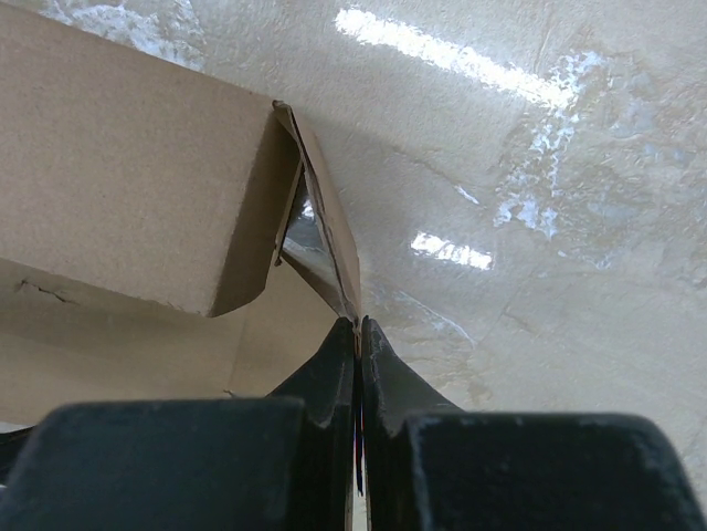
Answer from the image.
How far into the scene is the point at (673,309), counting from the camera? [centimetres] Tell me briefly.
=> In this image, the depth of the point at (673,309) is roughly 21.0 centimetres.
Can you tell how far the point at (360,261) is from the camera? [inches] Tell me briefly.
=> Measured from the camera, the point at (360,261) is 7.9 inches away.
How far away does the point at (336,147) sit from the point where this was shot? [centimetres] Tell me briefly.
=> The z-distance from the camera to the point at (336,147) is 18.0 centimetres.
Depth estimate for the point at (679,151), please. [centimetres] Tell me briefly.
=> The estimated depth of the point at (679,151) from the camera is 18.0 centimetres.
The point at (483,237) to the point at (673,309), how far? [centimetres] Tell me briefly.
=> The distance of the point at (483,237) from the point at (673,309) is about 10.5 centimetres.
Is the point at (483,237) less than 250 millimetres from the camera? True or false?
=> True.
